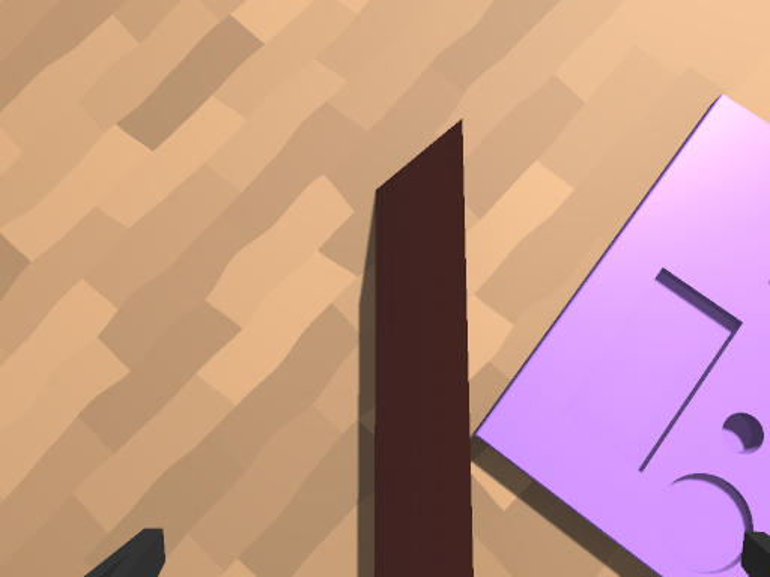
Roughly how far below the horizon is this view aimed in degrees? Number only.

79

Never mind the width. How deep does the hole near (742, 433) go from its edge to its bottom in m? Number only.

0.008

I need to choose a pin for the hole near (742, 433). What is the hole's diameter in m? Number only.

0.014

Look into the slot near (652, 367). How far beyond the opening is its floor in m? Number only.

0.004

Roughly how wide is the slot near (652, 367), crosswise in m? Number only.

0.032

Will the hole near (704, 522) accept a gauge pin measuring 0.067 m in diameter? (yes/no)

No

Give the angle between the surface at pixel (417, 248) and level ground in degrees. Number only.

66

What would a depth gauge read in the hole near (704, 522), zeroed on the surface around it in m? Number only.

0.003

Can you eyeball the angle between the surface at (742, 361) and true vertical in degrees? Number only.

90

